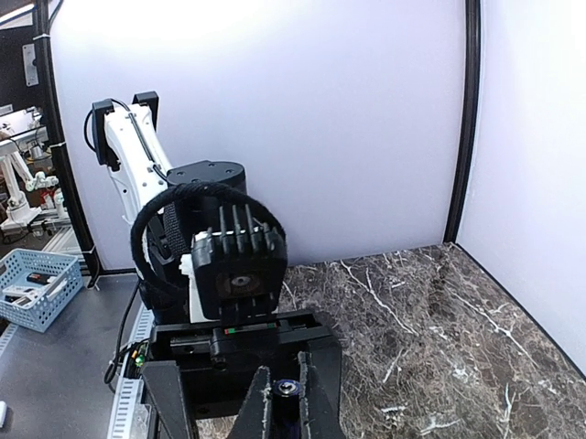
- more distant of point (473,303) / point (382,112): Point (382,112)
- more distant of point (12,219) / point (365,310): Point (12,219)
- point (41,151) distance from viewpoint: 71.1 centimeters
